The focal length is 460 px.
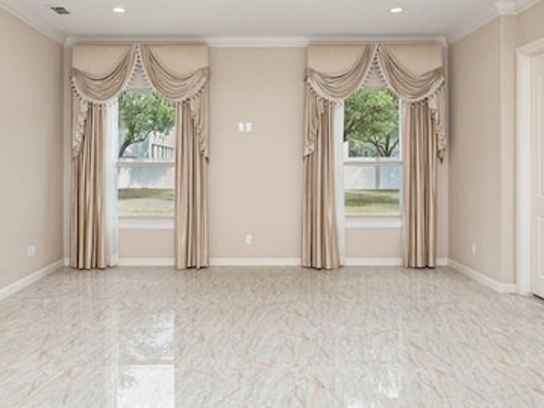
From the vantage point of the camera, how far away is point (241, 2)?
164 inches

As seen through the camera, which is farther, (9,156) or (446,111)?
(446,111)

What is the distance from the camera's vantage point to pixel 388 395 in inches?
102

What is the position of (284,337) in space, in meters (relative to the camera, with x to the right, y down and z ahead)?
(0.08, 0.95, 3.40)

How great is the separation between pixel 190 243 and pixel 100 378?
282cm

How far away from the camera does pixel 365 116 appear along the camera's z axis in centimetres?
569

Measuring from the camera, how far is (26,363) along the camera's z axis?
2914 mm

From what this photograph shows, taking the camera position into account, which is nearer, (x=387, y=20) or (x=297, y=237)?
(x=387, y=20)

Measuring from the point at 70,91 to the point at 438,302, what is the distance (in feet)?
15.3

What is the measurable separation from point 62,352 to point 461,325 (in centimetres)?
291

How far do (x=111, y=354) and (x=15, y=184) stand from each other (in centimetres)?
226

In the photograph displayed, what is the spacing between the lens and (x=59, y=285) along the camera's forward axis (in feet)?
15.4

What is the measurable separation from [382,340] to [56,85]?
175 inches

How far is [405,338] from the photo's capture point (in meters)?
3.39

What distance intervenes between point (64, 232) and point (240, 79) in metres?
2.83

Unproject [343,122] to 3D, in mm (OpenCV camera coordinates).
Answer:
(863, -1012, 5562)

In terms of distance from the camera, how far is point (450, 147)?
217 inches

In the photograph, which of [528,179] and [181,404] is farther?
[528,179]

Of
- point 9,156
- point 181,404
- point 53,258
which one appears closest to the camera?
point 181,404

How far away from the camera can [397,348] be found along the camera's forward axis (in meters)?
3.22

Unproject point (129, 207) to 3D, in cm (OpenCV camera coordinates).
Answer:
(-179, 3, 568)

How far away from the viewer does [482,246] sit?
4.91 m

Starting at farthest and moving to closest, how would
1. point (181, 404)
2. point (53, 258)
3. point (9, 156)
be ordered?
point (53, 258) > point (9, 156) > point (181, 404)
